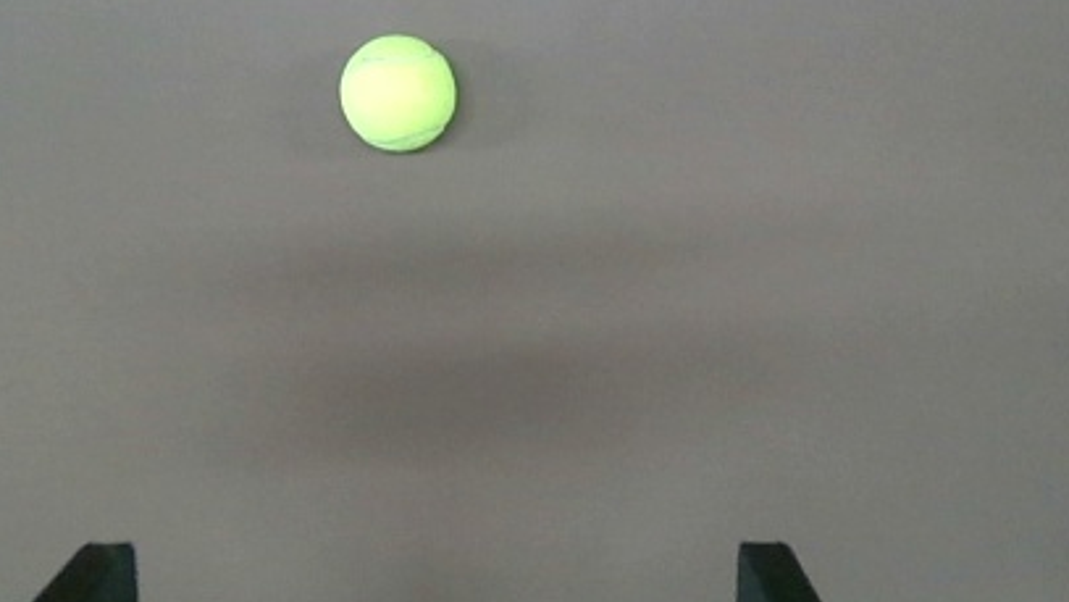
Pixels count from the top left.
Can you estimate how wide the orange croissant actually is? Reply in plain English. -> There isn't an orange croissant in this view.
At which pixel can you see the tennis ball, and how far away, in centimeters? -> (397, 93), 57.3cm
